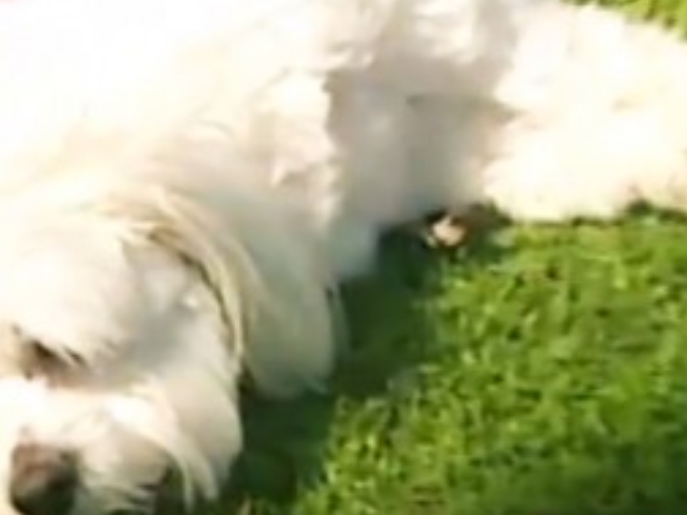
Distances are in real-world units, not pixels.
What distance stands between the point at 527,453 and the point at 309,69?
1.29 ft

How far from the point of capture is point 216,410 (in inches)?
94.7

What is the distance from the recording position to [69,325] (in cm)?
230

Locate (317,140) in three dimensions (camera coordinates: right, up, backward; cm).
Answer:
(-2, 11, -251)

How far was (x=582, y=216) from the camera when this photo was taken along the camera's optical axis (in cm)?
271

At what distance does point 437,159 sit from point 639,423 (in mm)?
369

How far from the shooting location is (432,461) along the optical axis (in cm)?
248

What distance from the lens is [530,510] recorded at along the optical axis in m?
2.42

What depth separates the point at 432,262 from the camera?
2.69 meters

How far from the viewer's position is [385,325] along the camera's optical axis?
2.62 m

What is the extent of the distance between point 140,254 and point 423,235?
0.43 metres

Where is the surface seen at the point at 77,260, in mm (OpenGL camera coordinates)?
(-221, -2, -2301)

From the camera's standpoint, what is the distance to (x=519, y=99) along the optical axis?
2.69 m

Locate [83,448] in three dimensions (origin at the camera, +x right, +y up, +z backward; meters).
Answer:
(-0.22, -0.16, -2.34)

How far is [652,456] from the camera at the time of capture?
246 centimetres

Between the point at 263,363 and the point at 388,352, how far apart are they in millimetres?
158

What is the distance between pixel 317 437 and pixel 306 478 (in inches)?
2.2

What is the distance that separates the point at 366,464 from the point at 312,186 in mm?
258
